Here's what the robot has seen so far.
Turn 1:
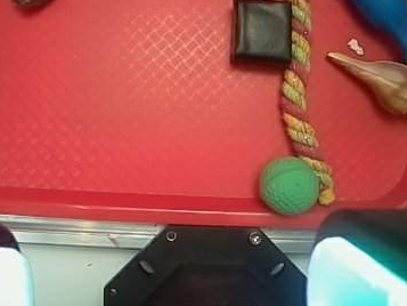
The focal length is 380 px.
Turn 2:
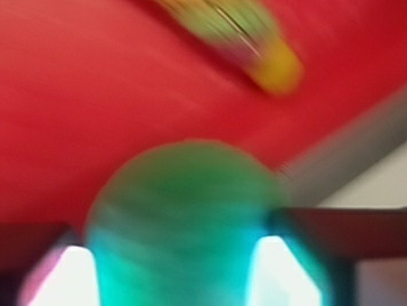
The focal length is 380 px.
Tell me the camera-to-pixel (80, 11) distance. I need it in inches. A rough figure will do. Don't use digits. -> Four inches.
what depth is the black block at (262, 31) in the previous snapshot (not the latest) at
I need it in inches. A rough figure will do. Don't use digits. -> Eleven inches.
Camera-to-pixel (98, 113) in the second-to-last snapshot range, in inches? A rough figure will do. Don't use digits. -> Eleven inches.
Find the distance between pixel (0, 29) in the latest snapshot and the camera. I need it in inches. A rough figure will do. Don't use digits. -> Four inches.
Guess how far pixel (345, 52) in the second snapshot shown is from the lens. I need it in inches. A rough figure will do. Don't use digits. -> Five inches.
